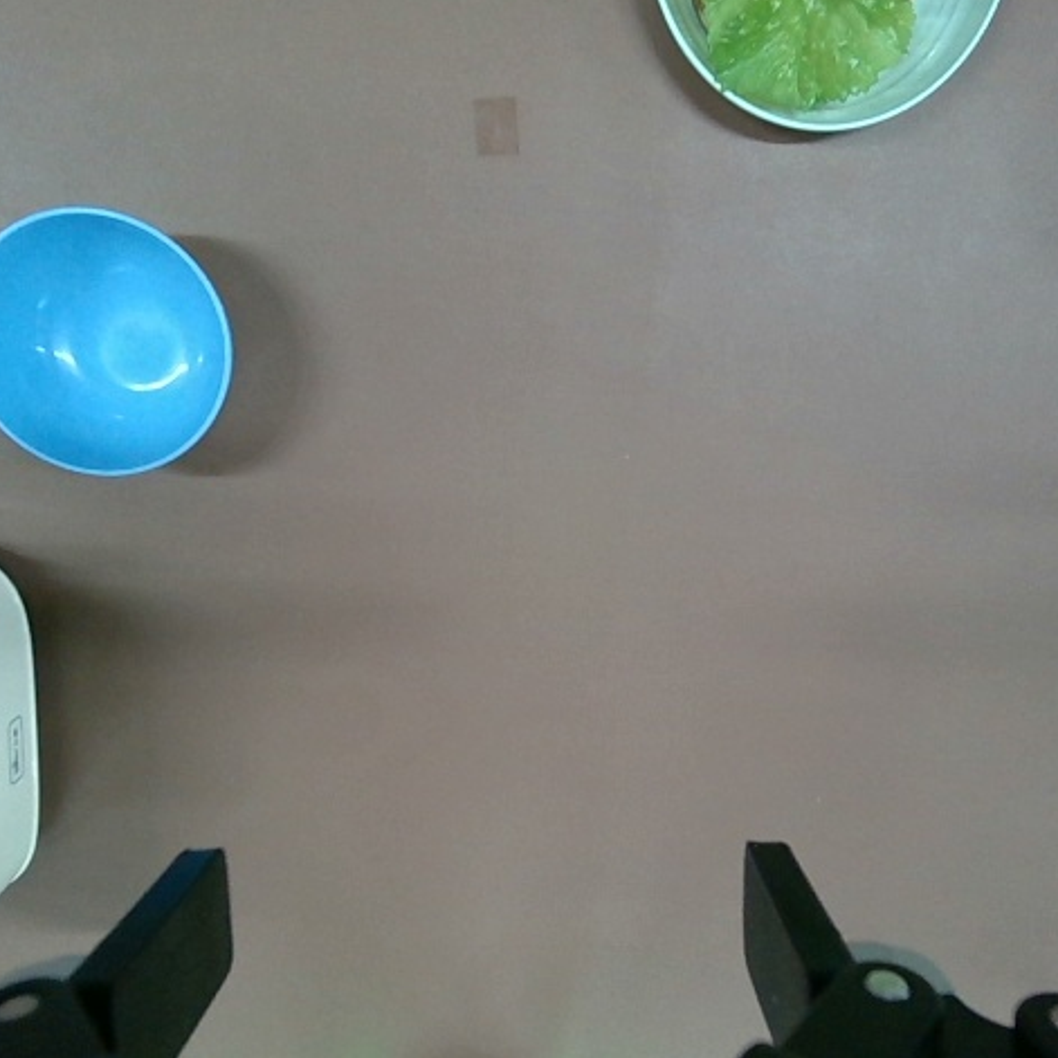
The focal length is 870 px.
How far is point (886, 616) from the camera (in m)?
0.57
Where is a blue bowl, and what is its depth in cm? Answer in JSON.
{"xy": [97, 356], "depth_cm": 48.6}
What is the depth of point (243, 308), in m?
0.50
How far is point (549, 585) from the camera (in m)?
0.55
